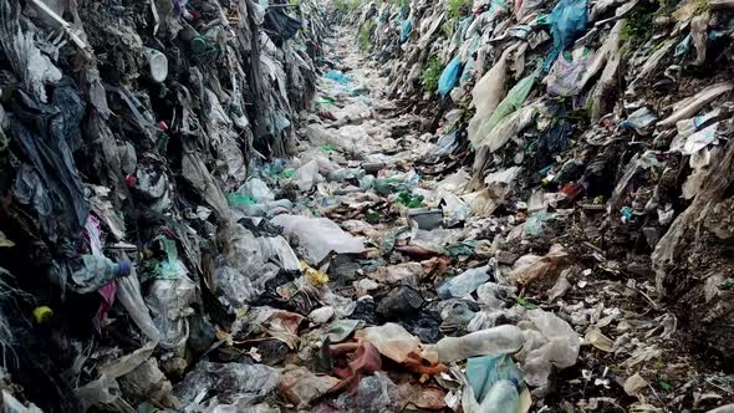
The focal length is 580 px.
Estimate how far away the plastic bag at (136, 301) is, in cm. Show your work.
Edges: (131, 271), (159, 342)
Actual size ≈ 32.8 cm
Size in the image = sqrt((159 - 131)^2 + (342 - 271)^2) = 76 px
Depth = focal length * actual size / size in the image = 580 * 32.8 / 76 = 250.3 cm
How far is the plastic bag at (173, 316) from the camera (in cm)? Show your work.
Edges: (169, 278), (169, 348)
Actual size ≈ 33.0 cm
Size in the image = 348 - 278 = 70 px
Depth = focal length * actual size / size in the image = 580 * 33.0 / 70 = 273.4 cm
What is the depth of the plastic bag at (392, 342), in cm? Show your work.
Edges: (359, 330), (406, 359)
Actual size ≈ 29.7 cm
Size in the image = sqrt((406 - 359)^2 + (359 - 330)^2) = 55 px
Depth = focal length * actual size / size in the image = 580 * 29.7 / 55 = 313.2 cm
